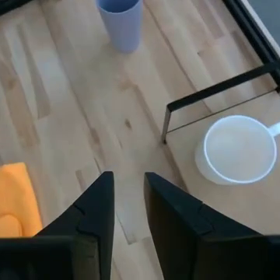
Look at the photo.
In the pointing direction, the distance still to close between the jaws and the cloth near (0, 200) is 303 millimetres.
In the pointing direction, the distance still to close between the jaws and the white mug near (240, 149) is 242 millimetres.
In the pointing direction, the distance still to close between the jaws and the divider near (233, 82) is 197 millimetres.
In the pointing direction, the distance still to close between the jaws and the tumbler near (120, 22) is 355 millimetres.
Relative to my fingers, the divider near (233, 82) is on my right.
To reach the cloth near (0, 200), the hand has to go left.
